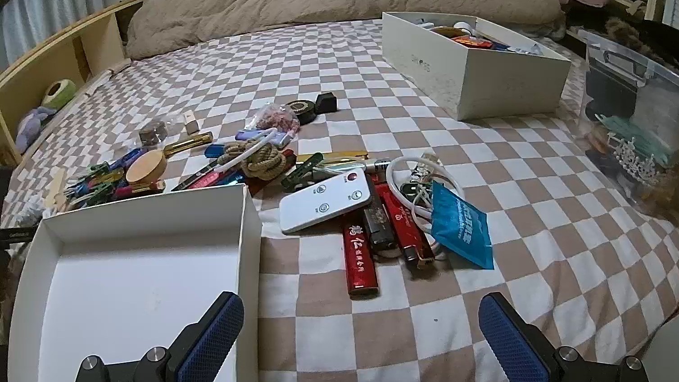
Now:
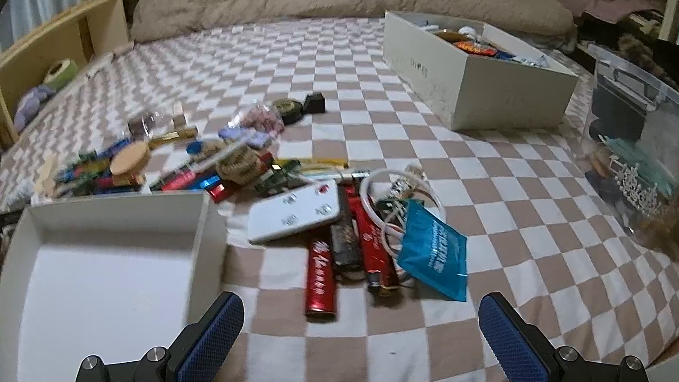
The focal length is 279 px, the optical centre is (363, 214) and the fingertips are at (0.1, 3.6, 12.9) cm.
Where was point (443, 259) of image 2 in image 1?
[470, 231]
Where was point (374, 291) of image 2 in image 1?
[411, 264]
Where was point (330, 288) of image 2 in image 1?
[370, 266]
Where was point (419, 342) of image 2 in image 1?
[458, 308]
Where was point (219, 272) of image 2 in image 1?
[258, 262]
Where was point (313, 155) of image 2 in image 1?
[333, 150]
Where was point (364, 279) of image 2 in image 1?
[400, 256]
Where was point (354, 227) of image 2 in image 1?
[384, 209]
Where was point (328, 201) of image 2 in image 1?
[359, 187]
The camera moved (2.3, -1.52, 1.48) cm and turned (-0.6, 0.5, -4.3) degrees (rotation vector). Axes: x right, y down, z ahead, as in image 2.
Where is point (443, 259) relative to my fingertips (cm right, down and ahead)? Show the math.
In image 1: (470, 231)
Lens distortion: too large to triangulate
Estimated depth ≈ 19.5 cm
Right of the camera ≈ 5.9 cm
Down from the camera ≈ 3.2 cm
Offset = (right, down, depth) - fingertips = (5.9, 3.2, 19.5) - (0.1, 3.6, 12.9) = (5.8, -0.4, 6.6) cm
Between the fingers? no
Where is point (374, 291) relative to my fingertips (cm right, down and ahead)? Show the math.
In image 1: (411, 264)
Lens distortion: small
Corrected for the turn = (411, 264) rotated by (0.6, -0.5, 4.3) degrees = (405, 264)
Parallax in x = 405 - 374 = 31 px
Pixels from centre = 405 - 363 = 42 px
Depth = (focal length · move right - pixels from centre · move ahead) / parallax = (279 · 2.3 - 42 · 1.48) / 31 = (641.7 - 62.16) / 31 = 579.54 / 31 = 18.7 cm
Right of the camera ≈ 0.8 cm
Down from the camera ≈ 5.3 cm
Offset = (right, down, depth) - fingertips = (0.8, 5.3, 18.7) - (0.1, 3.6, 12.9) = (0.7, 1.7, 5.8) cm
Between the fingers? no
